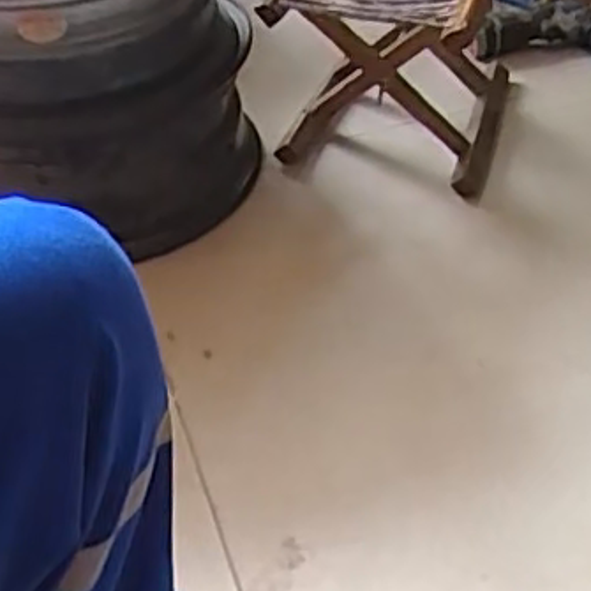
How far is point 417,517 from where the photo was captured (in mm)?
913

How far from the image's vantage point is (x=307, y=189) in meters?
1.23

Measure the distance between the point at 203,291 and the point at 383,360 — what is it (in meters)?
0.21

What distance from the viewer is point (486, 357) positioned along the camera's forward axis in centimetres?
104.1

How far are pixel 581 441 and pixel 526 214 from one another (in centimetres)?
32.6

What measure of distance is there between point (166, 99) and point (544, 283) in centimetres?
45.9

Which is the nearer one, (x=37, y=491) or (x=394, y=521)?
(x=37, y=491)

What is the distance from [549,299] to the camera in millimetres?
1088

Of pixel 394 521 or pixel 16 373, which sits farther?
pixel 394 521

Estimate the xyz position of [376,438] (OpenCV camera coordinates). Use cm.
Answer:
(7.9, 13.6, 98.5)

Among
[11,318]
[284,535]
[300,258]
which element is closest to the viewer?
[11,318]

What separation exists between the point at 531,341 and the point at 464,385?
0.310ft

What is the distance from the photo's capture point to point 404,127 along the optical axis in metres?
1.29

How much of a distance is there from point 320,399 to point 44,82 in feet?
1.39

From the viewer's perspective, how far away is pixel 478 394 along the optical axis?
1.01 metres

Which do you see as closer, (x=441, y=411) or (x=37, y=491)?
(x=37, y=491)

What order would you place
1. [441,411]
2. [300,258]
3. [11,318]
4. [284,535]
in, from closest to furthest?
[11,318] < [284,535] < [441,411] < [300,258]

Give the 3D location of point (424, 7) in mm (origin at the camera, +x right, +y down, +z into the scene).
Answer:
(141, -315, 1070)

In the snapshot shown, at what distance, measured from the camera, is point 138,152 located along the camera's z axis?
1104mm

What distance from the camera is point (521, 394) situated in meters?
1.01

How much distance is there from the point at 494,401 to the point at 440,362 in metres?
0.07

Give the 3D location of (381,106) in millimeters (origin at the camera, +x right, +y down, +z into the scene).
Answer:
(113, -247, 1299)

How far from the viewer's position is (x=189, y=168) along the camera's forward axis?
1.15m
